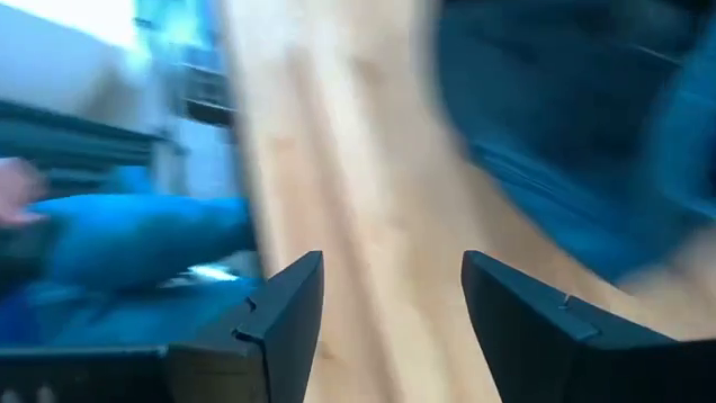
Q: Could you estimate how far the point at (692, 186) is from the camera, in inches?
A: around 6.4 in
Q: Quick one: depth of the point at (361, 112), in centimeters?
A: around 28.4 cm
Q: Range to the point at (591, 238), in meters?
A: around 0.184 m
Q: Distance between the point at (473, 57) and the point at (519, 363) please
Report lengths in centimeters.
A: around 20.5 cm
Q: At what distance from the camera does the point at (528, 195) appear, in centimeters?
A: around 20.5 cm
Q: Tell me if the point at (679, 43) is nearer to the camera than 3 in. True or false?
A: false
